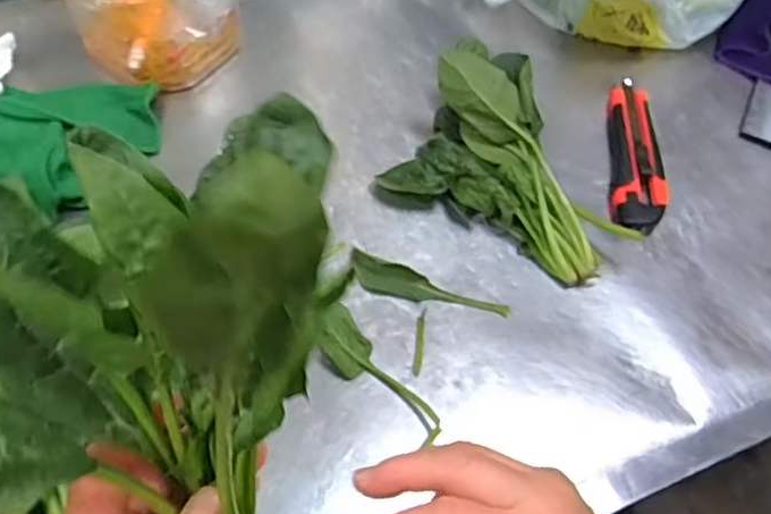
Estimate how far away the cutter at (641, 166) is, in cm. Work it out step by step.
Edges: (630, 78), (635, 231)
True span across the view ≈ 12.9 cm
Span in pixels = sqrt((635 - 630)^2 + (231 - 78)^2) = 153 px
Focal length ≈ 710 px
Depth = focal length * true span / span in pixels = 710 * 12.9 / 153 = 59.9 cm
